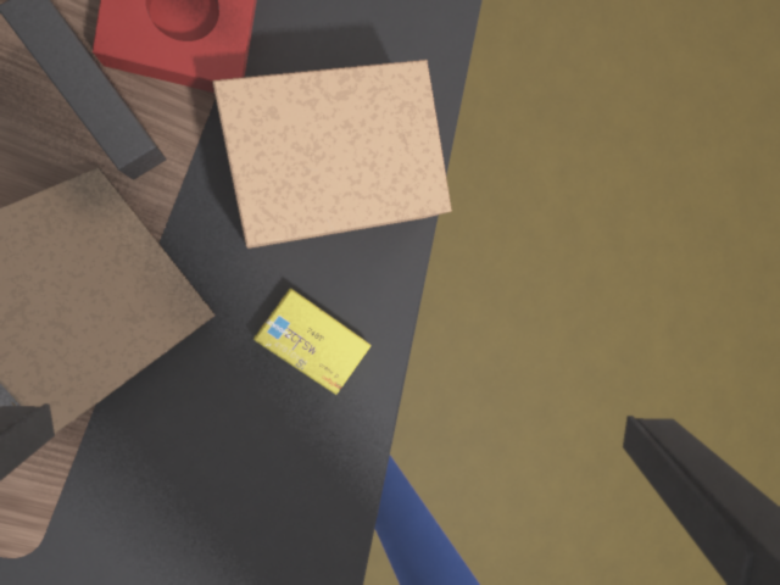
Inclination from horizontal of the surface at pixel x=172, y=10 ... 0°
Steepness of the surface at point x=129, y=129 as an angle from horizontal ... 0°
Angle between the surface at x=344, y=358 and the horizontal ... 0°
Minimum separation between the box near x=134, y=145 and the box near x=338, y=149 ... 1.1 in
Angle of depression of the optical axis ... 75°
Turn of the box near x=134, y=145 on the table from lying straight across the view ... 56°
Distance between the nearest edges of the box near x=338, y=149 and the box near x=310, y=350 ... 0.9 in
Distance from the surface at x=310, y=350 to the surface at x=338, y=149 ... 3.9 in
